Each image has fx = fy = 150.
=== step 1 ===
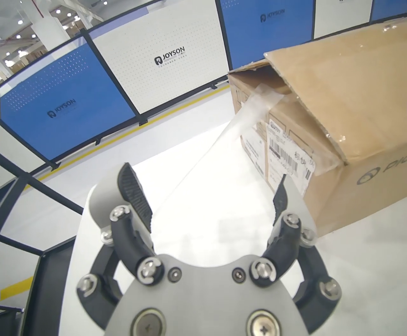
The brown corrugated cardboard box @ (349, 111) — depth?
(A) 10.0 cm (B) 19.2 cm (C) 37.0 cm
(A)
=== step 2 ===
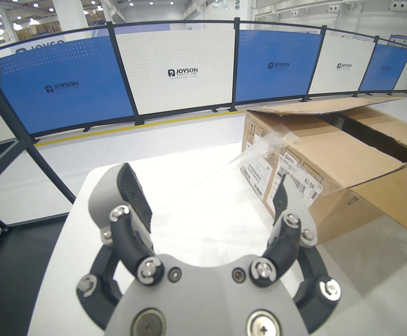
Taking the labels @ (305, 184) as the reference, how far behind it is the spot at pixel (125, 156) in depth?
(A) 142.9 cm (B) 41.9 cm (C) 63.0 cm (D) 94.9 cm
(A)
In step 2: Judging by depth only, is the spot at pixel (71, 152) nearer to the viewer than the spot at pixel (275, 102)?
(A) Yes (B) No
(A)
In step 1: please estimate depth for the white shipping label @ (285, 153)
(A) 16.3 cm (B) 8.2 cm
(A)
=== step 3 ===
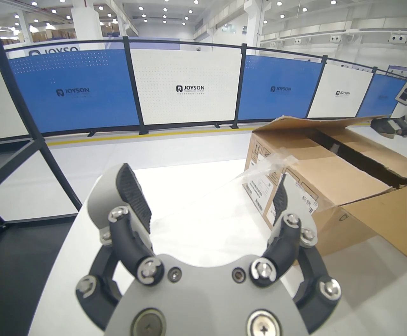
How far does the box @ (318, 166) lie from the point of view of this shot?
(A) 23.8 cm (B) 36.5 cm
(A)
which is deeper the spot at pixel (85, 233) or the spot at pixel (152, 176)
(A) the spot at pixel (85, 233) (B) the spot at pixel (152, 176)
(B)
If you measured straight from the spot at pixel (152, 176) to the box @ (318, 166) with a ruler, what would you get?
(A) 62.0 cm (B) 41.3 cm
(B)
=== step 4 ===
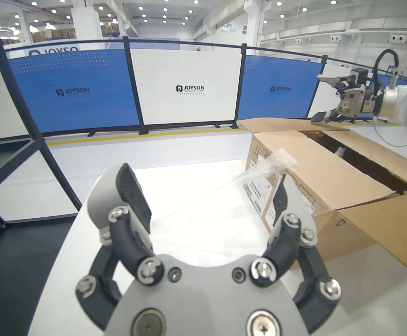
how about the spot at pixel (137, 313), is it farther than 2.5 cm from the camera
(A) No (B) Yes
(B)
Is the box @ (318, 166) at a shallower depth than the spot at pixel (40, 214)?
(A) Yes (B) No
(A)
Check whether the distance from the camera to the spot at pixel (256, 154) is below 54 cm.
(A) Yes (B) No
(A)
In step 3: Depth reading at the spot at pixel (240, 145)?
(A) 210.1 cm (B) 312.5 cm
(A)
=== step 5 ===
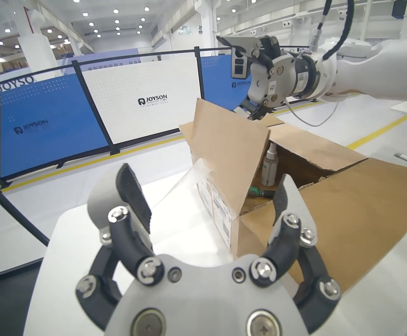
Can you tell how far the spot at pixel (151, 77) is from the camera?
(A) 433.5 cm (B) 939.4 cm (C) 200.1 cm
(C)
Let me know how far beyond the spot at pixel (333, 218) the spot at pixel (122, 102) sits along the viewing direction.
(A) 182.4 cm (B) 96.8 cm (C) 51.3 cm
(A)
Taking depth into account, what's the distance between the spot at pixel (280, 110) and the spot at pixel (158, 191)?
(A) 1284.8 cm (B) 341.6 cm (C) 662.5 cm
(B)
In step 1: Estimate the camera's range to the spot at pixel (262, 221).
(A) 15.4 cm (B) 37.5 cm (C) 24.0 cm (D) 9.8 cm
(C)
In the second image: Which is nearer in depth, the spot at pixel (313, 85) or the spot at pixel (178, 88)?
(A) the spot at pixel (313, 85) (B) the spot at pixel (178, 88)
(B)
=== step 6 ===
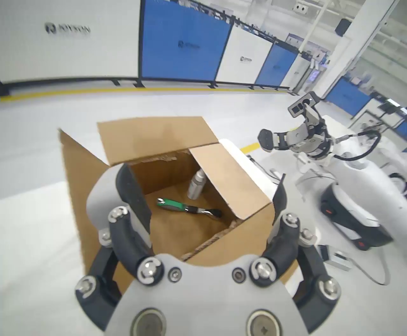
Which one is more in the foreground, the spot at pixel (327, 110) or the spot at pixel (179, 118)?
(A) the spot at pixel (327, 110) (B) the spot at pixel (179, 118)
(B)
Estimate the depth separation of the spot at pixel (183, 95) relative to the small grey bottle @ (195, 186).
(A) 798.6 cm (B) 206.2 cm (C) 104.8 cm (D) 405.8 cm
(B)
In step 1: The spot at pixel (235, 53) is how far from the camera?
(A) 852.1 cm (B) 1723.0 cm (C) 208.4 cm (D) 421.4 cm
(C)
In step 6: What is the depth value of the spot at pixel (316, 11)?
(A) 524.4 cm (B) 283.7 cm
(A)
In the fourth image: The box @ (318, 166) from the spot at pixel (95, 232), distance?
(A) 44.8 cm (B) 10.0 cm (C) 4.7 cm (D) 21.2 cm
(A)
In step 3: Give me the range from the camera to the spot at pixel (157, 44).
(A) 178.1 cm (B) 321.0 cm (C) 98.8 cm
(A)
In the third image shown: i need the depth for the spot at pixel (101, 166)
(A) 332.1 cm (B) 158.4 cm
(B)
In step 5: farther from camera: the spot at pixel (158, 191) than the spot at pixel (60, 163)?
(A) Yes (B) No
(B)
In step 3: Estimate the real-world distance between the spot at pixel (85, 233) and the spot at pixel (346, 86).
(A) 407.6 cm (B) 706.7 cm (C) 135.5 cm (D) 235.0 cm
(A)
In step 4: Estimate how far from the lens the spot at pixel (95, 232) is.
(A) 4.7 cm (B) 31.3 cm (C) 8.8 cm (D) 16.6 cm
(B)
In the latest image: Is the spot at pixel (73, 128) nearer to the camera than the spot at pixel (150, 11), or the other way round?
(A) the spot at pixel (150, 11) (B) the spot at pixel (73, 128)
(B)
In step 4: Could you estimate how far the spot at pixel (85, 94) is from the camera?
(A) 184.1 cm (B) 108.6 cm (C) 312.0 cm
(A)
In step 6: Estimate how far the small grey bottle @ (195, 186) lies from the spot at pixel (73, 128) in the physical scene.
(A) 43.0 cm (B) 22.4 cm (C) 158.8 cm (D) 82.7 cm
(C)
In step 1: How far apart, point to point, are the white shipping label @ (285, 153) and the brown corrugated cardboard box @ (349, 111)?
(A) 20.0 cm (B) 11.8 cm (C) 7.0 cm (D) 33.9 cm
(C)
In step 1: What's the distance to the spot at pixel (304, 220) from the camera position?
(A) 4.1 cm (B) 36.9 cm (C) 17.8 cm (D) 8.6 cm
(D)
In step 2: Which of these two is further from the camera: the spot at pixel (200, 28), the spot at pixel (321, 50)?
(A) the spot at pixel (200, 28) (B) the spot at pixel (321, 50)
(B)
